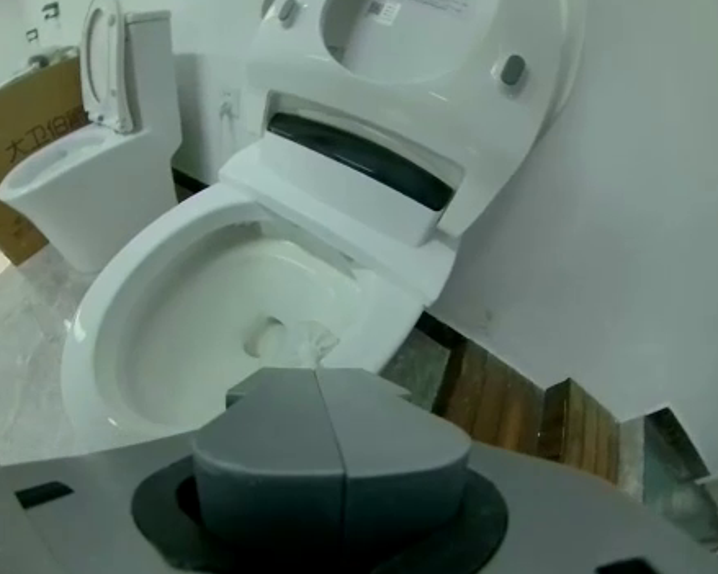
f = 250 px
Looking at point (231,131) and point (182,399), the one further back is point (231,131).
Looking at point (532,329) and point (254,229), the camera sits closer to point (254,229).
The real-world distance between point (417,247) and point (532,329) is approximately 50 cm.
The camera sees point (524,133) at a depth of 22 cm.
Point (417,247) sits 34 cm from the camera.
The depth at point (344,159) is 32 cm.
